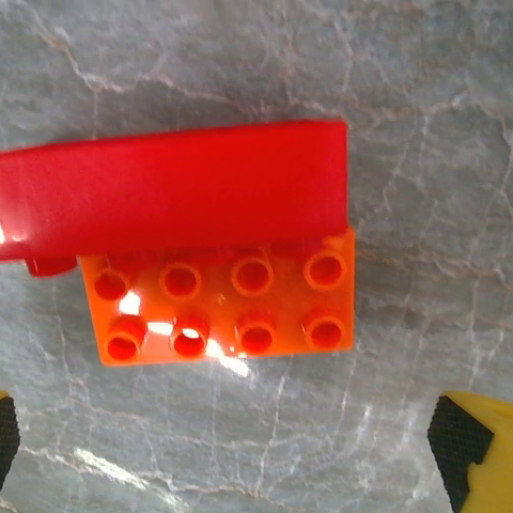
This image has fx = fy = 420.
How far off are the gripper fingertips from the loose orange brick @ (222, 305), in inches? Write numbers in words.
one inch
Tell the distance of the fingers tips to the loose red brick @ (165, 187). Measure in inches. Write numbers in words.
two inches
